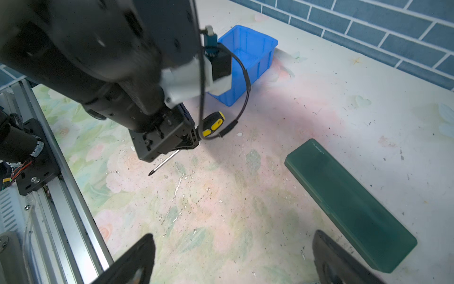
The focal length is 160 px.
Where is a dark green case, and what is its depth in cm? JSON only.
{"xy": [374, 232], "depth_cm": 23.4}
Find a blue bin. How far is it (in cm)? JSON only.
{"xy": [251, 44], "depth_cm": 43.4}
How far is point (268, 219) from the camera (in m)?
0.270
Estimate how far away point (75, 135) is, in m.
0.387
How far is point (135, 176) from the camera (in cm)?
32.5
